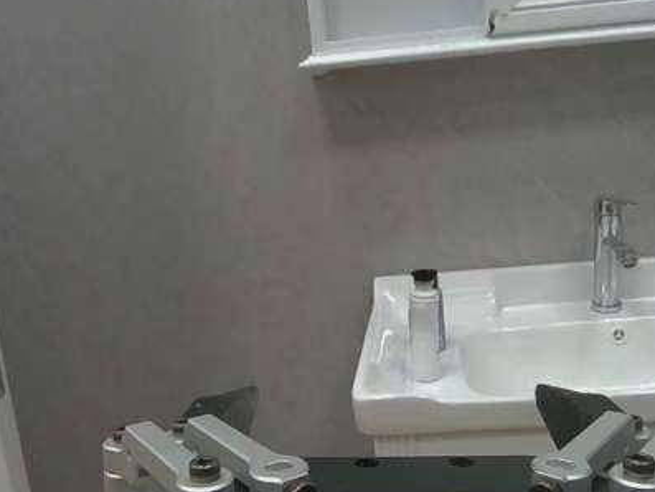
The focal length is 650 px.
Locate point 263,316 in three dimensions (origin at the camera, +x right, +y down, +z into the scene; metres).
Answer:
(-0.119, 0.131, 1.224)

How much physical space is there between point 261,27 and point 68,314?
65.5cm

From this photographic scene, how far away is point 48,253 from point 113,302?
152mm

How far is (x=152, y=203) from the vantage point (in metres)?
1.208

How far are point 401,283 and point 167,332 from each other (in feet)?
1.505

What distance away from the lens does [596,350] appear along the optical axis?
1020 millimetres

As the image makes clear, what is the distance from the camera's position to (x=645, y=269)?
108.6 cm

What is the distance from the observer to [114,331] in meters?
1.269

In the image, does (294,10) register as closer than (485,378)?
No

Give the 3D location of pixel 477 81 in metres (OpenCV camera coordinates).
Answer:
(0.255, -0.278, 1.088)

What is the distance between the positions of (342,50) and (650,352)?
68.4 centimetres

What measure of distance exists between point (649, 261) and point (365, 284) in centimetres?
49.8

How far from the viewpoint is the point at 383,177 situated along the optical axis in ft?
3.743

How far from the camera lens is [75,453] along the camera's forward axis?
4.383 ft

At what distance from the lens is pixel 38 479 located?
133.3 cm

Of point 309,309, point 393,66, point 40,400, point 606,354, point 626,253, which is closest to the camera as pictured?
point 626,253

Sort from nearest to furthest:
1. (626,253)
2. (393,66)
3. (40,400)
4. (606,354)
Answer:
1. (626,253)
2. (606,354)
3. (393,66)
4. (40,400)

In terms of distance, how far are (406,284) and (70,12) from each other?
0.759m

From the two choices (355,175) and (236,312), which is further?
(236,312)

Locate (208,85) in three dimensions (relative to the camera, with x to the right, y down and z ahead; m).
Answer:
(-0.206, -0.282, 1.151)

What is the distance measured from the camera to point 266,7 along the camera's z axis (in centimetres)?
111.2

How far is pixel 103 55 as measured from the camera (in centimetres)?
116.5
